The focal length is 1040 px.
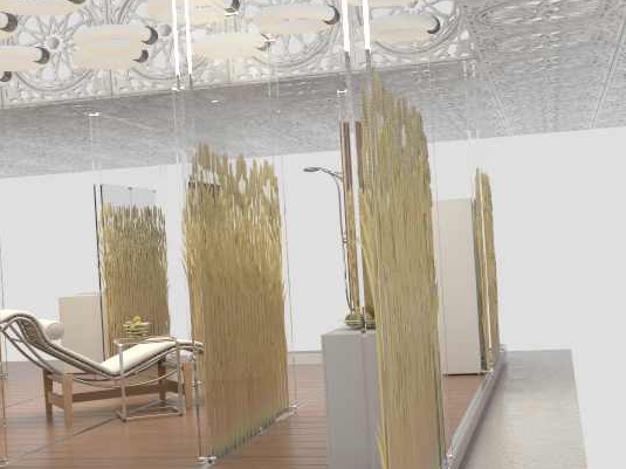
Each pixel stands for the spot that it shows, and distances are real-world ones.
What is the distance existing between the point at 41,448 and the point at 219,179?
2.03 m

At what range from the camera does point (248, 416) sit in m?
6.10

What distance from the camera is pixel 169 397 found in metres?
8.39

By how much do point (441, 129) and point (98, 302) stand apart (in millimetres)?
6643

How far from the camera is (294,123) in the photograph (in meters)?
13.5

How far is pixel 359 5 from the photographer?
376cm

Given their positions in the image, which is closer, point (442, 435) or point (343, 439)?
point (343, 439)

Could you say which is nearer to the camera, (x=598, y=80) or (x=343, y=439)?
(x=343, y=439)

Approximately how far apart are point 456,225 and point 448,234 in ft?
0.34

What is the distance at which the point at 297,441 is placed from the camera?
19.8 ft

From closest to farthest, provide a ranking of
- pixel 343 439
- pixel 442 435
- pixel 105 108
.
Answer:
pixel 343 439
pixel 442 435
pixel 105 108

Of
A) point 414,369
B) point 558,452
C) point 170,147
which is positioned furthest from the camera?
point 170,147

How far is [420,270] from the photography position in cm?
442

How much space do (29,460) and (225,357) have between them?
1.30 metres

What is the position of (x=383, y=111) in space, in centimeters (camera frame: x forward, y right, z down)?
(368, 25, -43)

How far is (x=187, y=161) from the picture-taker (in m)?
5.56

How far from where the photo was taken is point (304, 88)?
10706mm

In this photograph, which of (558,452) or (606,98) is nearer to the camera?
(558,452)

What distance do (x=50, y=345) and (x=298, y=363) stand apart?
3.59 metres

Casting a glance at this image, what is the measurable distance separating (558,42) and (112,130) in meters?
4.48

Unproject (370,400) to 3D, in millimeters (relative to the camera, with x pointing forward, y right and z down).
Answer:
(3479, 193, 558)

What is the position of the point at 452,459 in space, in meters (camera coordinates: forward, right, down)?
(5.17, 0.69, 1.12)

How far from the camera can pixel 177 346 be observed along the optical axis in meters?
7.26
